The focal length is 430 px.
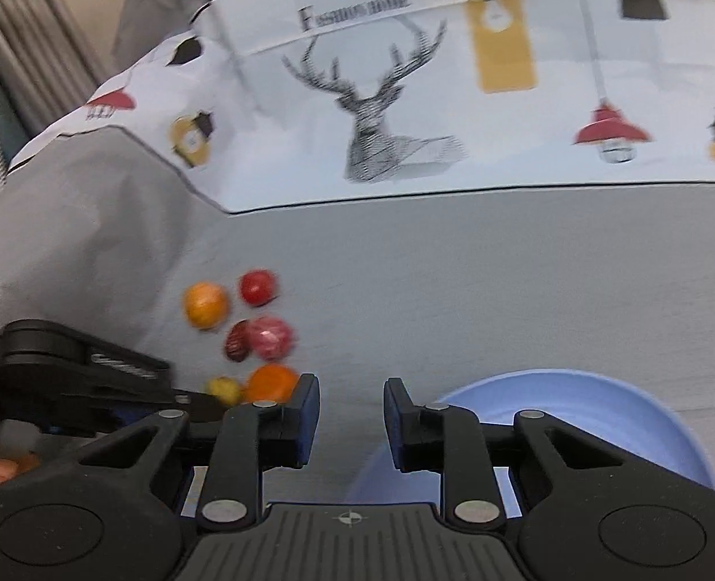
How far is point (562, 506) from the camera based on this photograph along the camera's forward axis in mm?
55

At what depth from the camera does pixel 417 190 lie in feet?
1.270

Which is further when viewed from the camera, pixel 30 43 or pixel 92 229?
pixel 30 43

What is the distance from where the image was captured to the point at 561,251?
0.293 m

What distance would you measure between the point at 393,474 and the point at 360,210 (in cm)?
25.0

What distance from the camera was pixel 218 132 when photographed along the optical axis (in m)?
0.465

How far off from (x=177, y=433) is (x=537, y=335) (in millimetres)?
233

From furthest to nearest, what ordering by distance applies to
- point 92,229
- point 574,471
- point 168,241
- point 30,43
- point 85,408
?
point 30,43 > point 168,241 > point 92,229 > point 85,408 > point 574,471

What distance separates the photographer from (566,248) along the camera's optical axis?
293mm

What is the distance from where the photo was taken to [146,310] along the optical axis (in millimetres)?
375

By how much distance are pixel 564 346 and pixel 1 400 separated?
0.307 metres

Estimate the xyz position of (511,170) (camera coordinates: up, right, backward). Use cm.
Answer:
(10.9, 14.1, -36.4)

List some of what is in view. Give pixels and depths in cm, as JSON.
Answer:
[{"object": "pale blue bowl", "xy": [574, 401], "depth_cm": 20.7}]

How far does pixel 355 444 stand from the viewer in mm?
248

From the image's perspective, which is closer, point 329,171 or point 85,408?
point 85,408

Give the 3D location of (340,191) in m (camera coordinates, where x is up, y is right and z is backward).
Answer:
(0.099, -0.017, -0.422)

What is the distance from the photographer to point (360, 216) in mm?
389

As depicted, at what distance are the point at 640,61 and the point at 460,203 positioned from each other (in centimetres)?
25.8
